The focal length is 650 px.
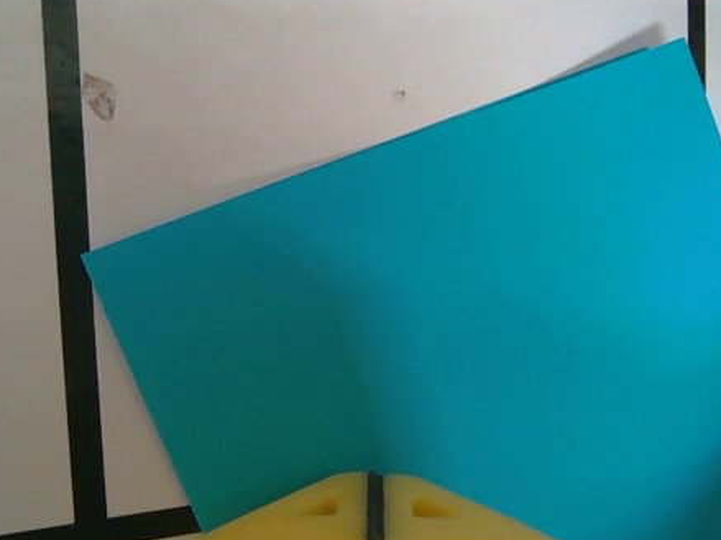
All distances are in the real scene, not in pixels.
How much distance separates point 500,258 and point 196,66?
5.2 cm

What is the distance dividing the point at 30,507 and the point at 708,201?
11.5 cm

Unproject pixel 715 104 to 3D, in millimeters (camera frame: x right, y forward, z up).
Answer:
(62, 112, 29)

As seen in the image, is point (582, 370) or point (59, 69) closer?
point (59, 69)

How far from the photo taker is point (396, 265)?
9.4cm

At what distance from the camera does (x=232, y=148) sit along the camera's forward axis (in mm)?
87

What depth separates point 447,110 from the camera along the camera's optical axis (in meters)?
0.10

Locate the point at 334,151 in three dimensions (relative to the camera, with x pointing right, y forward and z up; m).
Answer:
(-0.004, 0.091, 0.017)

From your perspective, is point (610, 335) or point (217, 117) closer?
point (217, 117)

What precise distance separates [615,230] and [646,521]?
0.166 feet

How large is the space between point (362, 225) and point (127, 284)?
32 millimetres

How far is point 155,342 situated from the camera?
3.33 inches

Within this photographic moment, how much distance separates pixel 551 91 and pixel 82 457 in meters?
0.09

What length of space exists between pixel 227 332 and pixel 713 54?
0.311 ft

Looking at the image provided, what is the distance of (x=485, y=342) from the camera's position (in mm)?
99

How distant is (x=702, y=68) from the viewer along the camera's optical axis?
0.11 metres

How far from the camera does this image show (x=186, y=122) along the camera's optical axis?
85 millimetres

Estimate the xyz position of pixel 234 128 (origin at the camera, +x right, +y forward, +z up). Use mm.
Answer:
(-17, 87, 19)

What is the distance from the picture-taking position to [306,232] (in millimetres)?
90

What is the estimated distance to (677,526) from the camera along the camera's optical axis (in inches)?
4.44
